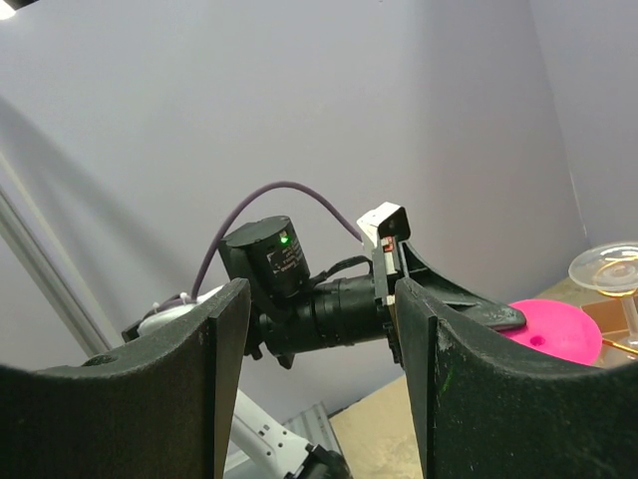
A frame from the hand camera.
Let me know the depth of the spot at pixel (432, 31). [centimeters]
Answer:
76cm
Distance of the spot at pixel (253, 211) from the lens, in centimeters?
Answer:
76cm
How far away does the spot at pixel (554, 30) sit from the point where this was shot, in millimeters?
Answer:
760mm
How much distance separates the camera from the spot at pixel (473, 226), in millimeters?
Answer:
857mm
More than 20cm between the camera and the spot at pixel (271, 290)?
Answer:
yep
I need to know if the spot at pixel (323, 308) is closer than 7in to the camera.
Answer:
nope
